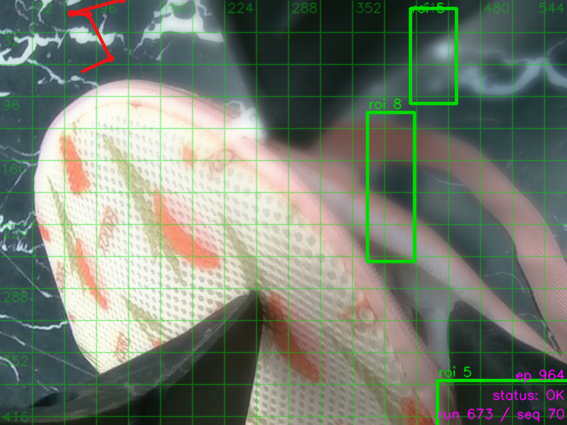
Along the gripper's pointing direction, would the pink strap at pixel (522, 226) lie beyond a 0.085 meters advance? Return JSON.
{"result": false}
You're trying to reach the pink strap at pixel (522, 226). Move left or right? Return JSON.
{"result": "right"}
